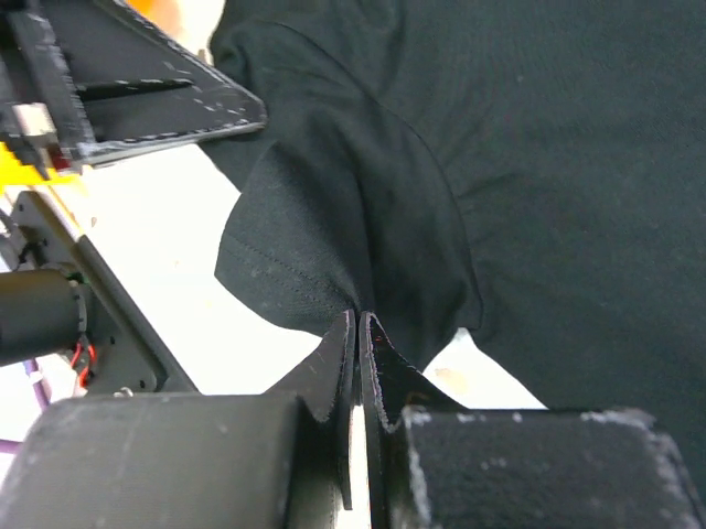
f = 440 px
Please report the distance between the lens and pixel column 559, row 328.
The depth is 18.6 cm.
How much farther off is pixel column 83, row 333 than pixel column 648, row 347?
By about 14.0 cm.
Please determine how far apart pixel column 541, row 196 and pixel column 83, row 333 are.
It comes to 31.6 cm.
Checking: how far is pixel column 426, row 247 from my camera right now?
About 19.9 cm.
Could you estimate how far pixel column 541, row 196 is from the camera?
That's 18.4 cm.
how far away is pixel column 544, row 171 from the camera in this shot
18.2 cm or so.
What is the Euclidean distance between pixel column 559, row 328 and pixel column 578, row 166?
It's about 6.8 cm.
